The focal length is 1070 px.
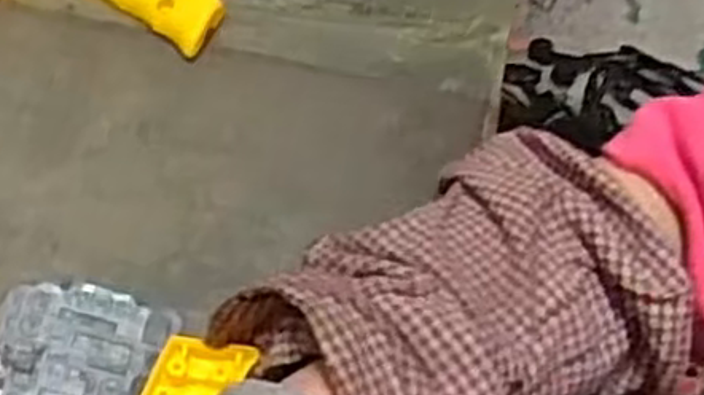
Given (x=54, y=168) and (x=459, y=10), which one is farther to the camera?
(x=459, y=10)

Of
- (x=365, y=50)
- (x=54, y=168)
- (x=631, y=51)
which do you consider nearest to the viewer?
(x=54, y=168)

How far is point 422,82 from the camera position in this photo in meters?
0.49

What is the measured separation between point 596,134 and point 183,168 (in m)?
1.04

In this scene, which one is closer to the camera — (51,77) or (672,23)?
(51,77)

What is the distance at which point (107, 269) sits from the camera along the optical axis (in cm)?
41.8

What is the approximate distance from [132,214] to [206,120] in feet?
0.18

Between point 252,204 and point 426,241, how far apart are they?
0.09m

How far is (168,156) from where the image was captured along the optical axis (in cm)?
44.8

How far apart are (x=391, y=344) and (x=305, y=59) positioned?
193 mm

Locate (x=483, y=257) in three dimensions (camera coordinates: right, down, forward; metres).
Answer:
(0.045, 0.021, 0.388)

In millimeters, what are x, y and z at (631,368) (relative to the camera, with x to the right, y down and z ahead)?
(101, 62, 418)

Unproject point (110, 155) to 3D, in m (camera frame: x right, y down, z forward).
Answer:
(-0.102, -0.018, 0.447)

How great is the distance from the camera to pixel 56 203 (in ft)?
1.42

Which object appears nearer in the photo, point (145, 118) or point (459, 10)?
point (145, 118)

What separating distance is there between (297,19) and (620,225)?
0.18 meters

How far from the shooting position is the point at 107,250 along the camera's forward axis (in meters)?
0.42

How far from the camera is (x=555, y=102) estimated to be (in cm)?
146.8

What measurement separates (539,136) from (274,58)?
127 millimetres

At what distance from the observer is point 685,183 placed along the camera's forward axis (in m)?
0.41

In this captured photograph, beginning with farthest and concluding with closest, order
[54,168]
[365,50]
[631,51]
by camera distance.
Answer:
[631,51] > [365,50] > [54,168]

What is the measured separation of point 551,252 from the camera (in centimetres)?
39.3

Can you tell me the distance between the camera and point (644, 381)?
0.42 meters
